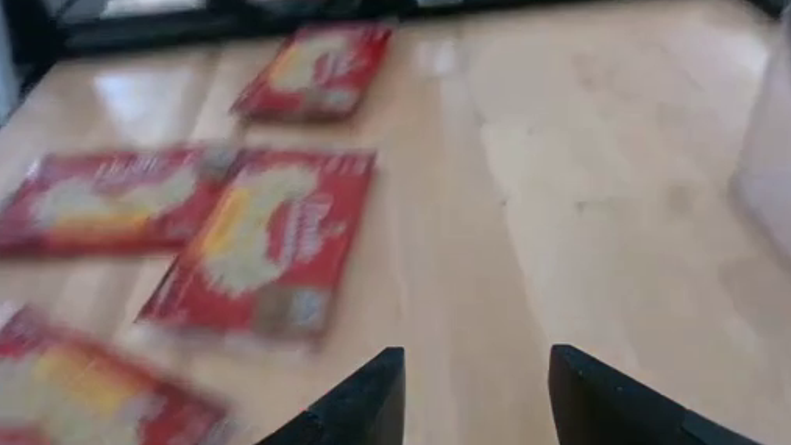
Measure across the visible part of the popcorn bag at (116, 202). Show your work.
Physical span ≈ 15.3 cm
Opposite edges: (0, 210), (219, 196)
Span in pixels = sqrt((219 - 0)^2 + (210 - 196)^2) = 219 px
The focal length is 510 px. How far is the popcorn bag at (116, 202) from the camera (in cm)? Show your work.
Depth = focal length * physical span / span in pixels = 510 * 15.3 / 219 = 35.6 cm
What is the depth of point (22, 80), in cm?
49.0
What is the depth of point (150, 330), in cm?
28.2
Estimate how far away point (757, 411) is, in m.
0.229
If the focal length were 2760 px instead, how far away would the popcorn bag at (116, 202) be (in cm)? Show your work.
Depth = focal length * physical span / span in pixels = 2760 * 15.3 / 219 = 192.8 cm
